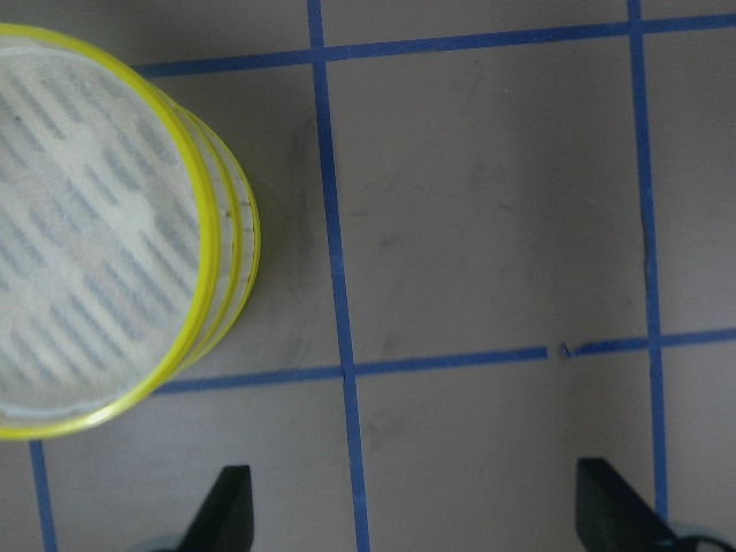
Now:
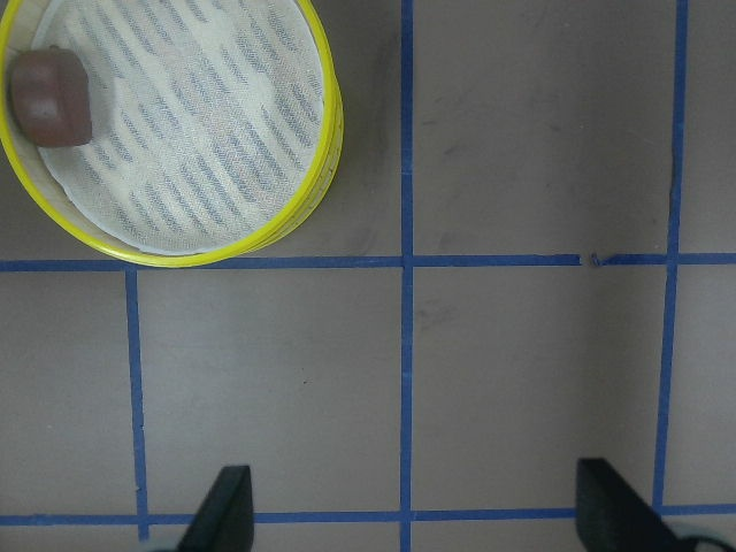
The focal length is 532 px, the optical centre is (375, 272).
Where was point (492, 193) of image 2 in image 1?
[439, 286]
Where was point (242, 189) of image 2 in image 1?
[126, 328]
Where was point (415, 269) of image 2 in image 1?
[358, 378]
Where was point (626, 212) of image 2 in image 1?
[595, 293]
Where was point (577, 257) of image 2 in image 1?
[544, 349]
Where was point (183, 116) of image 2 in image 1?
[49, 250]
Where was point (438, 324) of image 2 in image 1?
[391, 440]
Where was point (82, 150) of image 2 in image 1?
out of view
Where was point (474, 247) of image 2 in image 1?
[423, 349]
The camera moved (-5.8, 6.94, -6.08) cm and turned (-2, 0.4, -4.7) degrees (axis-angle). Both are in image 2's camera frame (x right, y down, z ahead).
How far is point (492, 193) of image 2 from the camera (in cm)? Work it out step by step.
Match in image 1: (439, 286)
Lens distortion: small
Without the rotation = (439, 286) rotated by (2, -0.4, 4.7) degrees = (435, 272)
Parallax in y = 272 - 193 = 79 px
Pixels from centre = 272 - 272 = 0 px
Depth = (focal length · move down - pixels from centre · move ahead) / parallax = (532 · 6.94 - 0 · (-6.08)) / 79 = (3692.08 - 0) / 79 = 3692.08 / 79 = 46.7 cm
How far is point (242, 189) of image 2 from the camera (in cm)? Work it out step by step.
Match in image 1: (126, 328)
Lens distortion: small
Without the rotation = (126, 328) rotated by (2, -0.4, 4.7) degrees = (119, 289)
Parallax in x = 119 - 242 = -123 px
Pixels from centre = 119 - 375 = -256 px
Depth = (focal length · move right - pixels from centre · move ahead) / parallax = (532 · (-5.8) - (-256) · (-6.08)) / (-123) = (-3085.6 - 1556.48) / (-123) = -4642.08 / (-123) = 37.7 cm
